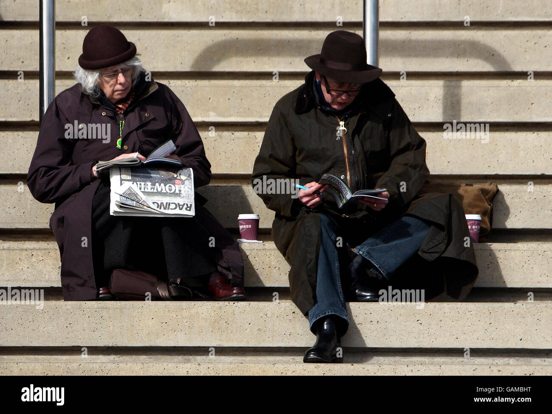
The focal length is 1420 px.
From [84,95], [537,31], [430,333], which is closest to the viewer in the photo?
[430,333]

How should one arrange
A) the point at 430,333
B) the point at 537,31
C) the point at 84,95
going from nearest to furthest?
the point at 430,333 < the point at 84,95 < the point at 537,31

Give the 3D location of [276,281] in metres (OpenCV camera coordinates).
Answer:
(0.00, 0.35, 6.69)

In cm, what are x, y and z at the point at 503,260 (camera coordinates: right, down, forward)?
(106, 25, 663)

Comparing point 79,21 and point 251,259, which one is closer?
point 251,259

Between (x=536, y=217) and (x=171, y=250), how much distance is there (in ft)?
7.79

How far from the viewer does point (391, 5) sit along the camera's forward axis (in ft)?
30.4

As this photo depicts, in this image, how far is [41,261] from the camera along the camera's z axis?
669 cm

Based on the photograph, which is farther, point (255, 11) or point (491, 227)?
point (255, 11)

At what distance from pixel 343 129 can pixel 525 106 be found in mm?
2349

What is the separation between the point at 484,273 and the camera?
6.62 m

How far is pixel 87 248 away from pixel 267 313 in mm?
860

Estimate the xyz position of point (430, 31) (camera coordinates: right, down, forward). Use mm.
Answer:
(995, -1131, 9133)

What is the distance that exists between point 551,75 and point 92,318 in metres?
4.09

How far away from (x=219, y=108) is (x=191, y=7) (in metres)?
0.80

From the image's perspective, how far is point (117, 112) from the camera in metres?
6.91

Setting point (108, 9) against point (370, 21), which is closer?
point (370, 21)

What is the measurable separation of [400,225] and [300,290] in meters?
0.68

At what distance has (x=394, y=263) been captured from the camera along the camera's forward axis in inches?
240

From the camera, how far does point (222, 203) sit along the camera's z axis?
7.58 meters

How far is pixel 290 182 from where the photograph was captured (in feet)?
21.5

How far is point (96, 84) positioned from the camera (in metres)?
6.82

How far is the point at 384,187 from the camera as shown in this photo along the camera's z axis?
6.36m
